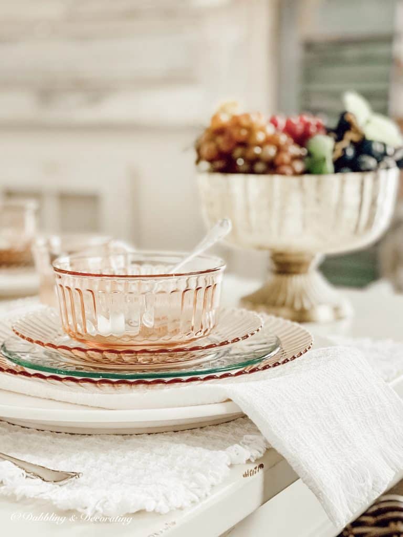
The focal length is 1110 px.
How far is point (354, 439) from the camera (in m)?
0.674
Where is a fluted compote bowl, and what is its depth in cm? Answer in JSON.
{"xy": [301, 229], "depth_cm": 100.5}
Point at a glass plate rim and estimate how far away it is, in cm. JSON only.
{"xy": [139, 350], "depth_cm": 71.0}
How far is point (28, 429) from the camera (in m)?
0.693
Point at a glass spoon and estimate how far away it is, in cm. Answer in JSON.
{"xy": [195, 252], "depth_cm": 82.0}
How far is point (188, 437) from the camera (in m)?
0.680
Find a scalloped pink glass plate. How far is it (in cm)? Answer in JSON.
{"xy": [67, 347], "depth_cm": 70.1}
